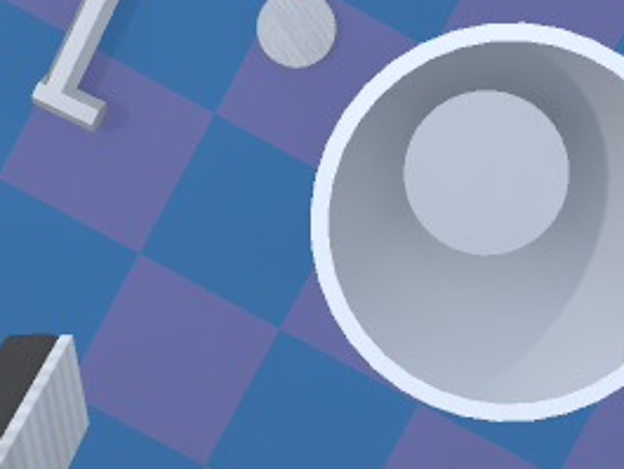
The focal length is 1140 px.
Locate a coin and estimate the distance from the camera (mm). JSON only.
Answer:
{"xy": [295, 27], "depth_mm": 284}

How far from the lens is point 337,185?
19.8 cm

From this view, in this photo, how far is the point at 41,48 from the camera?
0.963 feet

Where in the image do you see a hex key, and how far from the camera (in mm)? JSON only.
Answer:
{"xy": [81, 50], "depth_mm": 285}

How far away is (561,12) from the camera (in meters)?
0.28

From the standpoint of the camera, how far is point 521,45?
19.2 centimetres

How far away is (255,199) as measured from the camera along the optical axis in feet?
0.96

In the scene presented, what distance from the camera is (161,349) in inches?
11.87

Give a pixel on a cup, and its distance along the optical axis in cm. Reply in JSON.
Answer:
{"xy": [509, 222], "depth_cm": 28.3}
